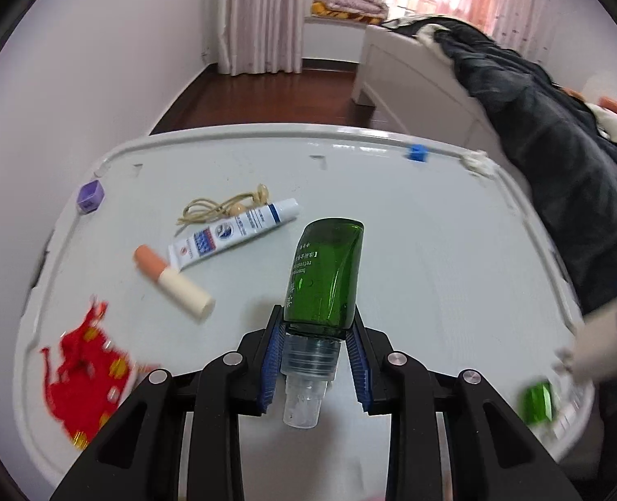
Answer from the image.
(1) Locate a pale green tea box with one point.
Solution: I can't see the pale green tea box here.
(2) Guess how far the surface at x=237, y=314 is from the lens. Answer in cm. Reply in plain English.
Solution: Estimated at 16.7 cm.
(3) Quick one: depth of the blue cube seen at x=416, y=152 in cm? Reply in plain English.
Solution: I'd say 27.8 cm.
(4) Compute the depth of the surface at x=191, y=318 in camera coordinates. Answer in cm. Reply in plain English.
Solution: About 16.1 cm from the camera.
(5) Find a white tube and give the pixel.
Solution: x=232, y=234
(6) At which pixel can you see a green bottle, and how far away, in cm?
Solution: x=324, y=273, 8.8 cm
